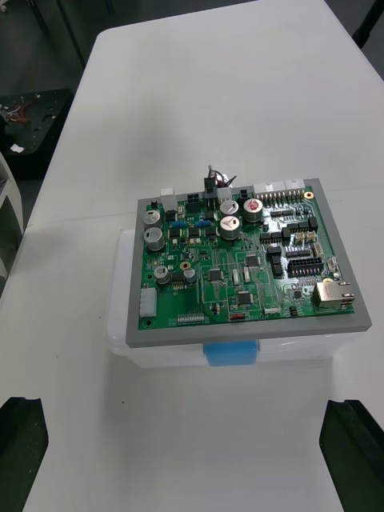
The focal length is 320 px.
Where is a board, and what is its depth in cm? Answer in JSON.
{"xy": [211, 298], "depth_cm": 26.6}
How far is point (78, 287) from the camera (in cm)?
46.2
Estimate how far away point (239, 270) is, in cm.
27.6
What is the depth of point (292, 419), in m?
0.334
